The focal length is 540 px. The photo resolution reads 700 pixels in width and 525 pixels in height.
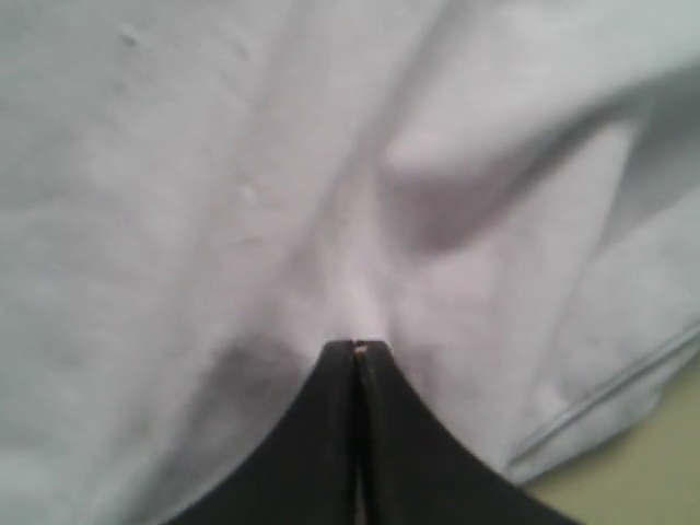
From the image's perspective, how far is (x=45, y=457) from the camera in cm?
12.5

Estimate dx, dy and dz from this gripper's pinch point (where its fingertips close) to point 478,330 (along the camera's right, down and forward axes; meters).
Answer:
(0.029, -0.010, 0.006)

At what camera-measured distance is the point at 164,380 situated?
4.98 inches

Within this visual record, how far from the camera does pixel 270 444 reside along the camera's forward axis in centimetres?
7.8

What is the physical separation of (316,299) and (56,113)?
79 millimetres

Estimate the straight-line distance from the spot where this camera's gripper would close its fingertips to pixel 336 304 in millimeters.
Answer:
18

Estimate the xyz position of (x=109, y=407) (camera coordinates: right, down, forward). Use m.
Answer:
(-0.055, 0.039, 0.126)

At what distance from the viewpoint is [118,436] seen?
0.12m

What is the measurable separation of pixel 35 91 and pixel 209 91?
0.04m

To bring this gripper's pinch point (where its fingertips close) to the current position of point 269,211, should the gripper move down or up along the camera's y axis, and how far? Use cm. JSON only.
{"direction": "up", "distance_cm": 3.8}

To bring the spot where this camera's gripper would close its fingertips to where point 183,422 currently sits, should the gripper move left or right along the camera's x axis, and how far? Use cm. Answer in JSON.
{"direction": "left", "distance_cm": 3.9}

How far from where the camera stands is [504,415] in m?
0.12

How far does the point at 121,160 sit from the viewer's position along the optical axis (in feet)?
0.44

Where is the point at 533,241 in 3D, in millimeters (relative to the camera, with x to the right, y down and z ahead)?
(44, 1, 129)

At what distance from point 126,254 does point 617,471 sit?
0.13m

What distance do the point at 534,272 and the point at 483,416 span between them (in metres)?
0.04

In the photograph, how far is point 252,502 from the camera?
0.06 m

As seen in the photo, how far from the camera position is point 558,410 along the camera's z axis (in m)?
0.12

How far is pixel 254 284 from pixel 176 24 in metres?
0.07

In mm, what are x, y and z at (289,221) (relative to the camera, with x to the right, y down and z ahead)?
(-14, -4, 131)

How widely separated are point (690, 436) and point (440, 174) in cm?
8.6

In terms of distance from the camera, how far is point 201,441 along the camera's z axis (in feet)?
0.41
